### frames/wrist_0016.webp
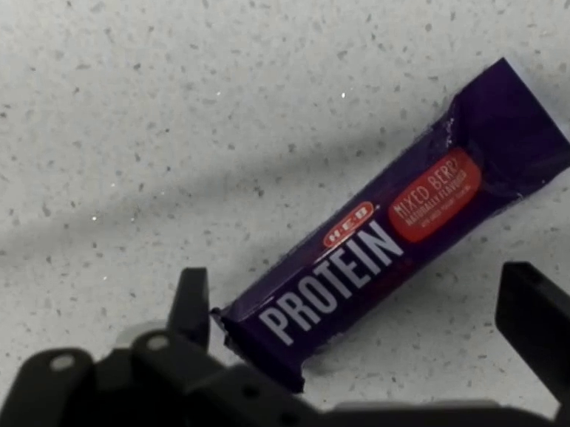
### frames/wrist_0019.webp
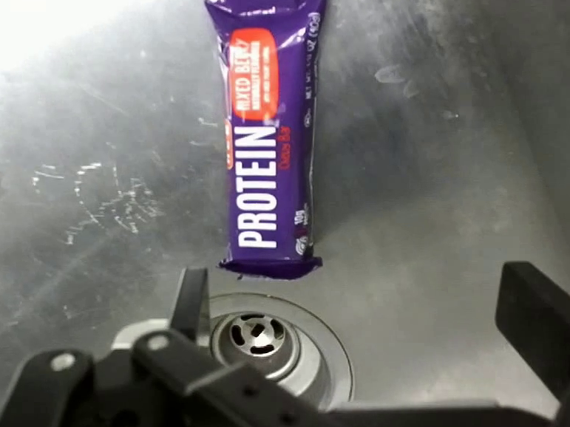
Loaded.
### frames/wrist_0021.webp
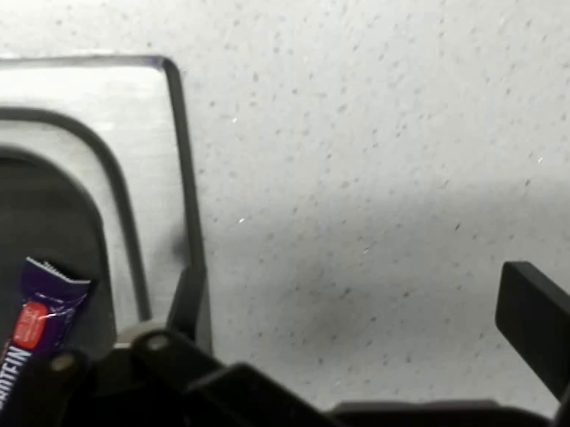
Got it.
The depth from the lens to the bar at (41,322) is 15.7 inches.
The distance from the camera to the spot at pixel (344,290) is 11.3 inches.
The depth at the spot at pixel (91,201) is 10.6 inches.
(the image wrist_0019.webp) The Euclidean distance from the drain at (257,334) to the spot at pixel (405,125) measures 5.6 inches.
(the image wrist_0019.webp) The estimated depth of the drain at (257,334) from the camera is 12.0 inches.
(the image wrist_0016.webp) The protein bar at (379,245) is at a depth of 7.7 inches.
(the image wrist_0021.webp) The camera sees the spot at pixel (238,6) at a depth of 10.0 inches.
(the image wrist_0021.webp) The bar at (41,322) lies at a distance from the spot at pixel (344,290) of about 9.7 inches.
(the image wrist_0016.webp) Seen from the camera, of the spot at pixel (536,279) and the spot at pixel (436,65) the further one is the spot at pixel (436,65).
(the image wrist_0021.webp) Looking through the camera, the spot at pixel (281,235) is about 10.9 inches away.
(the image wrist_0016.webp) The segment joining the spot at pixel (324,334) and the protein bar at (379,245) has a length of 1.6 inches.
